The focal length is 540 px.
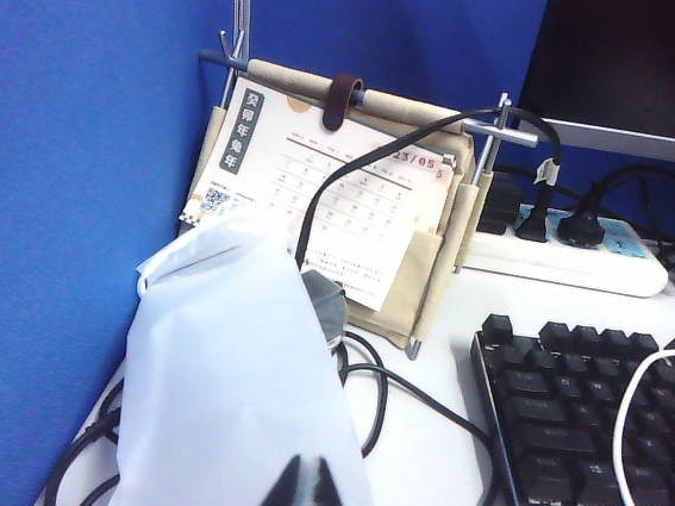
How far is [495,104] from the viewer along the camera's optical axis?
1.710 ft

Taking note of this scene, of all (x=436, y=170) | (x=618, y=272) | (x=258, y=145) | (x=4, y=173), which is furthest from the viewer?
(x=618, y=272)

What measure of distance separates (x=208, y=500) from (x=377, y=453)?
11.0 cm

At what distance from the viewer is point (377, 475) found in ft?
0.915

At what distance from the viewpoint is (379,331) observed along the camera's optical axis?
0.373m

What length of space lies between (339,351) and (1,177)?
215 millimetres

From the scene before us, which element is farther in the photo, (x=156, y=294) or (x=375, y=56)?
(x=375, y=56)

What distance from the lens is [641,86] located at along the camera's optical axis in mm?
360

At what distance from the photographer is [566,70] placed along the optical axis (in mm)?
360

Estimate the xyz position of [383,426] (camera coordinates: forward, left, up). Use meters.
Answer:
(0.308, -0.027, -0.099)

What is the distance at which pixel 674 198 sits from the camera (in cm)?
54.3

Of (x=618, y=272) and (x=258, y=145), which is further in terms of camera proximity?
(x=618, y=272)

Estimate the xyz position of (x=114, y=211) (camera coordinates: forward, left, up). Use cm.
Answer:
(29.4, 11.8, 2.2)

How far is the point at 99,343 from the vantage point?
29.7 cm

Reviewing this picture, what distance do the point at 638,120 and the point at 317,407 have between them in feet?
1.008

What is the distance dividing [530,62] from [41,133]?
301mm

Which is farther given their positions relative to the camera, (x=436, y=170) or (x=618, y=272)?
(x=618, y=272)

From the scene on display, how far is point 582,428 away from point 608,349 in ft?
0.257

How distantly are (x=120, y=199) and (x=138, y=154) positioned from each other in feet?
0.105

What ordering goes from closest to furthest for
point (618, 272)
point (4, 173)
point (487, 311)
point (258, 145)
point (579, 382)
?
1. point (4, 173)
2. point (579, 382)
3. point (258, 145)
4. point (487, 311)
5. point (618, 272)

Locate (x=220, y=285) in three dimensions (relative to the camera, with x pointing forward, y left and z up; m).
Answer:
(0.311, 0.066, -0.018)

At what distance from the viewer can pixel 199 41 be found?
39.8cm

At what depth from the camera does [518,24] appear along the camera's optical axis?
48.3 centimetres
